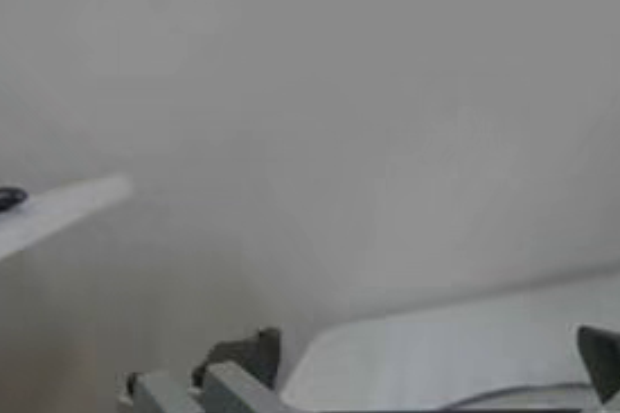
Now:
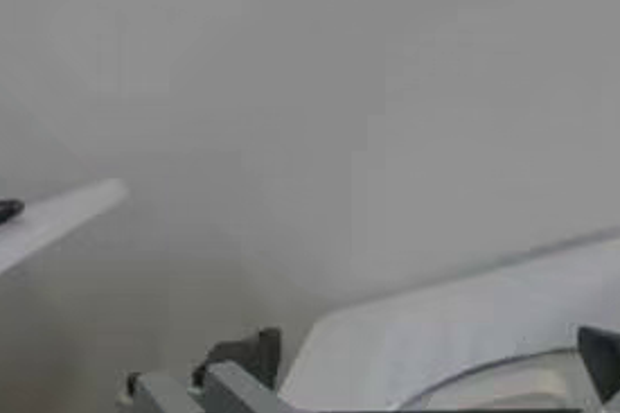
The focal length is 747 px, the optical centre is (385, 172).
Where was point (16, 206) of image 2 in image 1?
[19, 195]
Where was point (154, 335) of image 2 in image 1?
[150, 335]
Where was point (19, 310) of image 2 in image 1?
[15, 300]
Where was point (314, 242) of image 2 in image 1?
[319, 252]
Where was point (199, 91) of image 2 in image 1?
[214, 91]
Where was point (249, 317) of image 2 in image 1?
[250, 322]
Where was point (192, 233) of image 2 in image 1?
[196, 234]
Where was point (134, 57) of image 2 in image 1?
[150, 52]
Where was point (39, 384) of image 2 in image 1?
[30, 377]
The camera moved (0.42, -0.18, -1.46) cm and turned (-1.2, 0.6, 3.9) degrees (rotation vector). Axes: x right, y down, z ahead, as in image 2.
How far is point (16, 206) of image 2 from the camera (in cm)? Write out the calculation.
Same point in image 1: (19, 195)
Lens distortion: small
With the camera's turn undone = (19, 195) rotated by (1.2, -0.6, -3.9) degrees = (11, 205)
Shift in x = 11 − 16 = -5 px, too small to triangulate
Depth ≈ 63.8 cm
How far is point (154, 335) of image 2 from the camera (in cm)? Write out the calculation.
Same point in image 1: (150, 335)
Lens distortion: small
With the camera's turn undone = (150, 335) rotated by (1.2, -0.6, -3.9) degrees = (154, 335)
Shift in x = 154 − 154 = 0 px, too small to triangulate
Depth ≈ 84.7 cm
